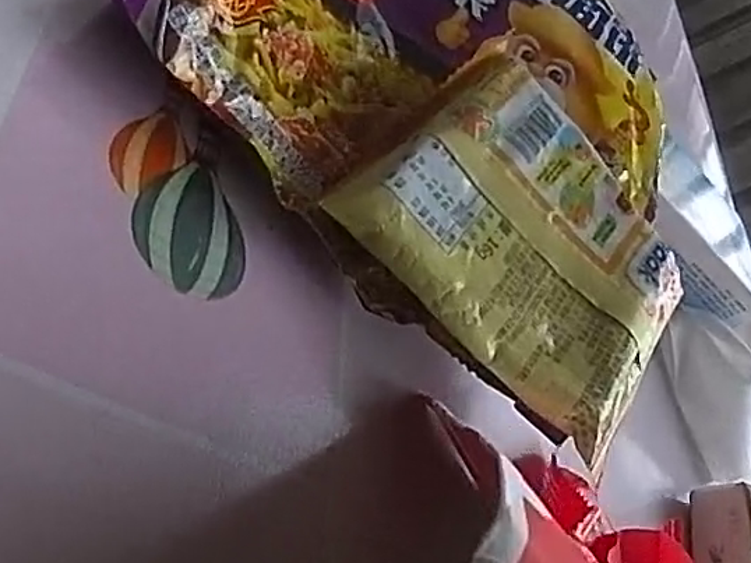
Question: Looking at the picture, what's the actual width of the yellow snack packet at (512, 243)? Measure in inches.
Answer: about 3.4 in

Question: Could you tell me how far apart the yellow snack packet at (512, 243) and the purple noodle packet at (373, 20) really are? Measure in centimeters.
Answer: about 8.7 cm

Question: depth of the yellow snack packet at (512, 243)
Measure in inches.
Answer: about 8.6 in

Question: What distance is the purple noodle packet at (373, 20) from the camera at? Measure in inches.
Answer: about 9.4 in

